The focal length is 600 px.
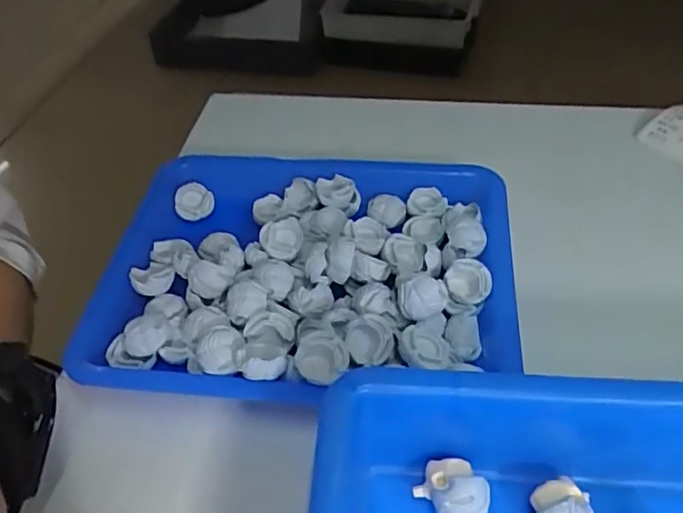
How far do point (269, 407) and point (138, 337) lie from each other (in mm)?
77

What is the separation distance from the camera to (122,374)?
0.283 meters

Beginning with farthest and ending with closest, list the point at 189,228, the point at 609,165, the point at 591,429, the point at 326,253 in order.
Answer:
the point at 609,165, the point at 189,228, the point at 326,253, the point at 591,429

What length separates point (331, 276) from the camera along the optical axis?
0.312 metres

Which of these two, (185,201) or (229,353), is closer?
(229,353)

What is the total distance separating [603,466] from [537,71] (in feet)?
0.779

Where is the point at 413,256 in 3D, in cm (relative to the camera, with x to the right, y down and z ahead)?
(4.0, 0.0, 33.1)

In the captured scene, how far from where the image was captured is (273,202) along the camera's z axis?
372mm

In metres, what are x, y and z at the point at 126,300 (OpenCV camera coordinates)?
(-0.114, 0.023, 0.316)

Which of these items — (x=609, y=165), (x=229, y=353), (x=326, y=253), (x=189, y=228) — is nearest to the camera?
(x=229, y=353)

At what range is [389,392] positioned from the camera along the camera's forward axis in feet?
0.748

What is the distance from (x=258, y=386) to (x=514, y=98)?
0.300m

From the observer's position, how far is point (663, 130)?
0.429 meters

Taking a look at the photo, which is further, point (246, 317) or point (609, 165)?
point (609, 165)

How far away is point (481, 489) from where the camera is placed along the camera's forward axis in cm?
23.5

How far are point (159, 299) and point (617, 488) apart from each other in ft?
0.777

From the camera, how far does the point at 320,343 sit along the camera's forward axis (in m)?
0.273

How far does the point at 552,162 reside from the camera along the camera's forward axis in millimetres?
504

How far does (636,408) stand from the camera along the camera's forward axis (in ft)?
0.734

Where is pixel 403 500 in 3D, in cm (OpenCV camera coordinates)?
(2.6, 10.3, 25.2)

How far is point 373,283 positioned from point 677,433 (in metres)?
0.146

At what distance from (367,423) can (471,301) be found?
0.318 ft

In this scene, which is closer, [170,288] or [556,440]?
[556,440]
